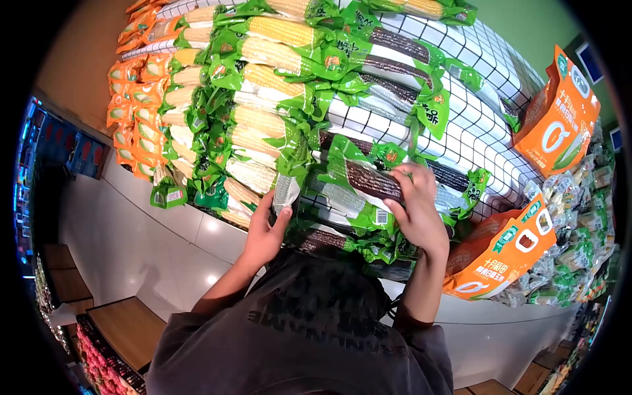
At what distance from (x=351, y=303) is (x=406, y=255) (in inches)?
8.61

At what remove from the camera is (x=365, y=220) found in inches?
19.82

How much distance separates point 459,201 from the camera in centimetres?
41.8

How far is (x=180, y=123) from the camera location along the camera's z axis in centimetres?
38.7

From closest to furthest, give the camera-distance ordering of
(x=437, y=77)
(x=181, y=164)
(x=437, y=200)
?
(x=437, y=77)
(x=437, y=200)
(x=181, y=164)

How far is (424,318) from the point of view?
30.8cm

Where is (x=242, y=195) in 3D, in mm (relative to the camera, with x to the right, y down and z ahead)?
(-186, -6, 460)

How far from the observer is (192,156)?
440 millimetres

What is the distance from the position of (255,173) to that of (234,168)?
6.0 centimetres

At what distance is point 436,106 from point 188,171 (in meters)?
0.614

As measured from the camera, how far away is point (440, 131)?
1.038ft

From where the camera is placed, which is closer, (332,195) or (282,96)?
(282,96)

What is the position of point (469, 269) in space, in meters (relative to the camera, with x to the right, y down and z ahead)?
(0.354, 0.169, 0.359)

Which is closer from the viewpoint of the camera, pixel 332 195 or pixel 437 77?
pixel 437 77

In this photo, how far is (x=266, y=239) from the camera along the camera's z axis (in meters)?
0.327

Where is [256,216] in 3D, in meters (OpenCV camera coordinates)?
(-0.112, 0.032, 0.342)

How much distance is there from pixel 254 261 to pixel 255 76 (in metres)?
0.346

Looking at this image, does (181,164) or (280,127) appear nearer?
(280,127)

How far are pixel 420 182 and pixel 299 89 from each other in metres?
0.279

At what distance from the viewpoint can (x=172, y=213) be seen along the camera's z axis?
1.333 m

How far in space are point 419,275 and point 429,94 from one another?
331 millimetres

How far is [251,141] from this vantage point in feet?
1.369

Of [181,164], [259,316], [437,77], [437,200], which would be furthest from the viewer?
[181,164]
